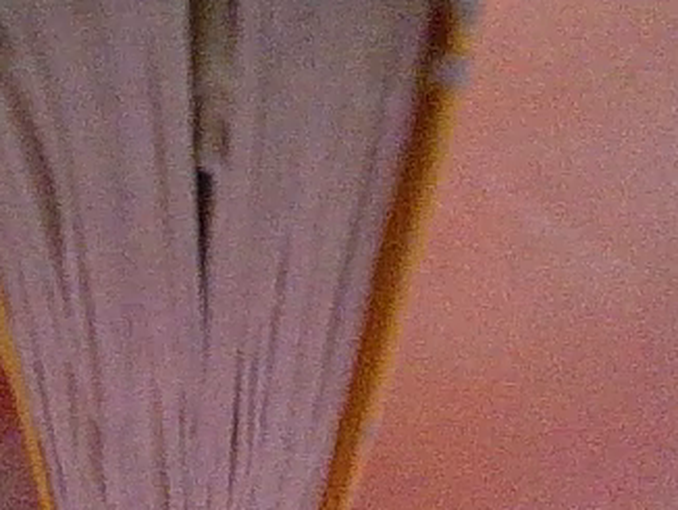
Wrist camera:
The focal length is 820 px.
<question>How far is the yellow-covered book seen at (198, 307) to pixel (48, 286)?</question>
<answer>1.3 cm.</answer>
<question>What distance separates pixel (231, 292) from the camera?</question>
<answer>6.9 cm.</answer>
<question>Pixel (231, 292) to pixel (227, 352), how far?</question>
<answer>0.6 cm.</answer>
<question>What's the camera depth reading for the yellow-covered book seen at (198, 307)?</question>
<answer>6.9 cm.</answer>
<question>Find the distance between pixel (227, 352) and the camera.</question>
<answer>7.1 cm.</answer>
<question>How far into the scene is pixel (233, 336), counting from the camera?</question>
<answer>7.0 cm.</answer>
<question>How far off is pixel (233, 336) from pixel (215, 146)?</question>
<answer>1.7 cm.</answer>
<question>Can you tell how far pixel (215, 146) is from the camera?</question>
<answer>6.4 cm.</answer>
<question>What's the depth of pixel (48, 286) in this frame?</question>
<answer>6.8 cm.</answer>
